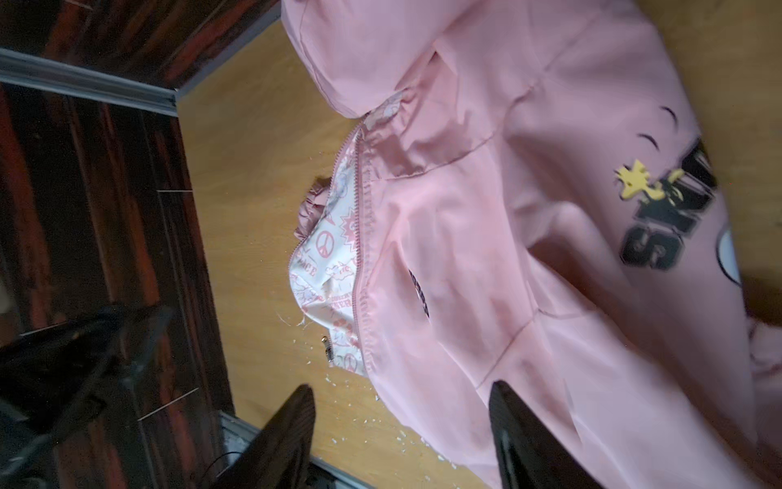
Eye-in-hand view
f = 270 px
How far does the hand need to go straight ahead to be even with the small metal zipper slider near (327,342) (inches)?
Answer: 10.9 inches
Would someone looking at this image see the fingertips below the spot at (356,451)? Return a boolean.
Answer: false
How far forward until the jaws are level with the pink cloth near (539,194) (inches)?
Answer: 5.1 inches
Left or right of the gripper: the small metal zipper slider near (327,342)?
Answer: left
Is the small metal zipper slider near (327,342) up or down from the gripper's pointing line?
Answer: down
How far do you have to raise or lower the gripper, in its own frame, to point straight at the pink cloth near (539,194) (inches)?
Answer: up by 1.1 inches
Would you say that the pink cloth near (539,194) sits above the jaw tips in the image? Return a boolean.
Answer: true
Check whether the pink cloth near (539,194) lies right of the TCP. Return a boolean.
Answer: true
